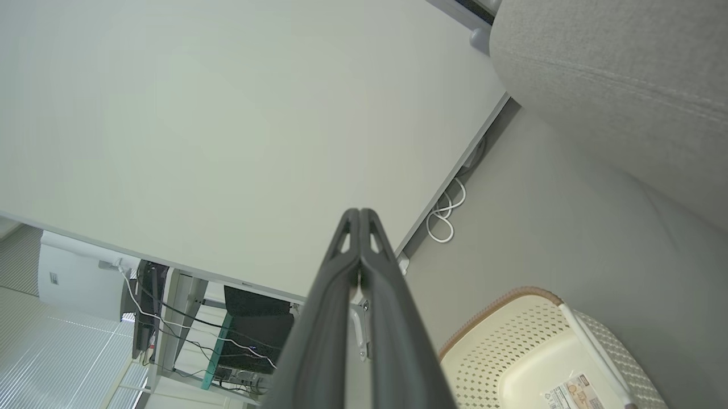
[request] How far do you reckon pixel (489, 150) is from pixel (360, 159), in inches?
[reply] about 15.0 inches
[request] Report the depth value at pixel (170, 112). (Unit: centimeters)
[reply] about 65.3 centimeters
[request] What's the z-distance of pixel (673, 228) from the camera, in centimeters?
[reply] about 37.7 centimeters
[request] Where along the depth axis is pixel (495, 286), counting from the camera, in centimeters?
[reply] about 63.0 centimeters
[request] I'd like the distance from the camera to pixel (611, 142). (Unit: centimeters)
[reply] about 24.3 centimeters
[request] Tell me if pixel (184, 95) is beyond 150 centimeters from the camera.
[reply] no
